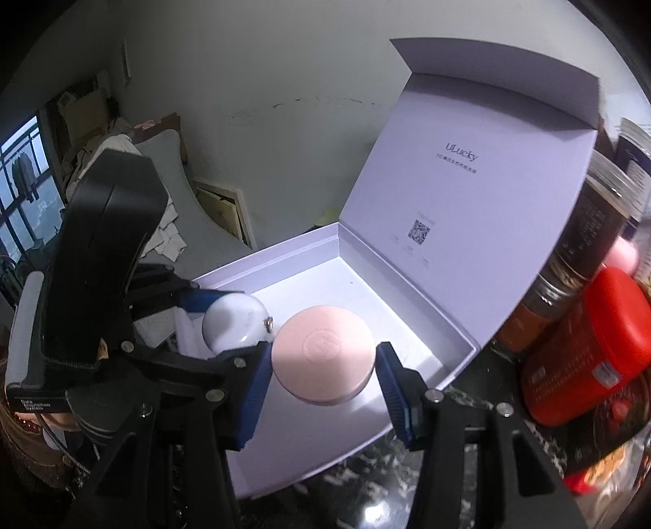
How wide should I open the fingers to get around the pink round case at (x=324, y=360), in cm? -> About 4.8 cm
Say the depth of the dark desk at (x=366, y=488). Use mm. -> About 154 mm
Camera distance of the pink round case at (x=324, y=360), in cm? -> About 10.9 cm
